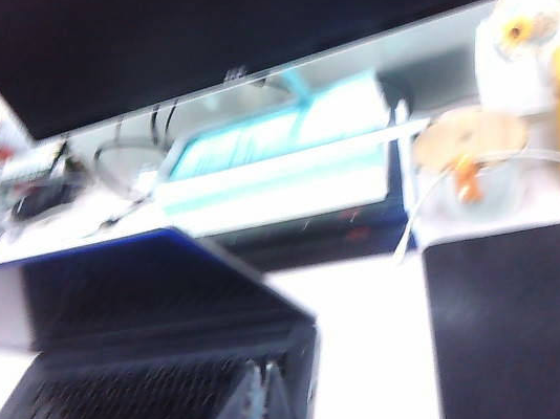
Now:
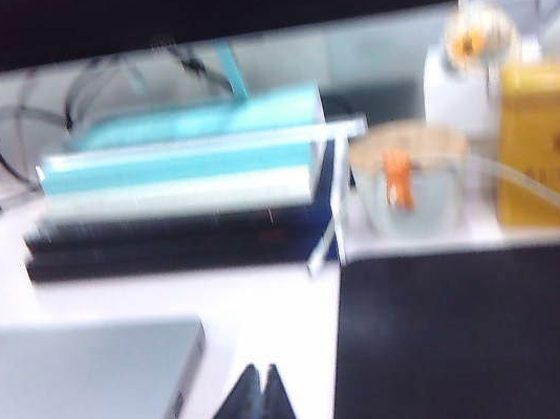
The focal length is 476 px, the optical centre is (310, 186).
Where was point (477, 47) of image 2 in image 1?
[524, 30]
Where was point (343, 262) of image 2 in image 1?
[422, 246]
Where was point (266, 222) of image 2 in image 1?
[349, 221]
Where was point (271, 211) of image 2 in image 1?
[351, 209]
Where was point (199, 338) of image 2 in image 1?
[315, 331]
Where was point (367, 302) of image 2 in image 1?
[450, 285]
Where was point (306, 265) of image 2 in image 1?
[390, 255]
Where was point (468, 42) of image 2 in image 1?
[514, 26]
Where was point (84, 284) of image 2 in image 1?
hidden
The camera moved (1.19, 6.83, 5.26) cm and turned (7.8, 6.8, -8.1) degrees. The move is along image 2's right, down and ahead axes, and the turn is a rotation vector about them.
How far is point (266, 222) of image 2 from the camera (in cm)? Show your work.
In image 1: (349, 221)
Lens distortion: small
Without the rotation = (349, 221) rotated by (-7.8, -6.8, 8.1) degrees = (283, 288)
Disparity in y = 288 - 222 = 66 px
Pixels from centre = 288 - 186 = 102 px
Depth = (focal length × move down - pixels from centre × move ahead) / disparity = (476 × 6.83 - 102 × 5.26) / 66 = (3251.08 - 536.52) / 66 = 2714.56 / 66 = 41.1 cm
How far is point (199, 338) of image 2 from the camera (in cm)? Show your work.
In image 1: (315, 331)
Lens distortion: small
Without the rotation = (315, 331) rotated by (-7.8, -6.8, 8.1) degrees = (231, 402)
Disparity in y = 402 - 338 = 64 px
Pixels from centre = 402 - 186 = 216 px
Depth = (focal length × move down - pixels from centre × move ahead) / disparity = (476 × 6.83 - 216 × 5.26) / 64 = (3251.08 - 1136.16) / 64 = 2114.92 / 64 = 33.0 cm
